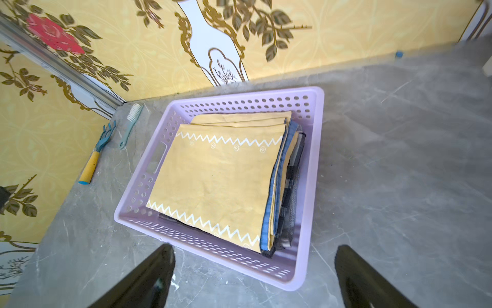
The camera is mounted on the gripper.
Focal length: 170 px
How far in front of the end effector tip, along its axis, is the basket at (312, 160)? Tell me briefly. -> Approximately 13.7 cm.
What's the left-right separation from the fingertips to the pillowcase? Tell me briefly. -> It comes to 5.1 cm left.
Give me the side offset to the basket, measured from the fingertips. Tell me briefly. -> Best guess: 7.9 cm right.
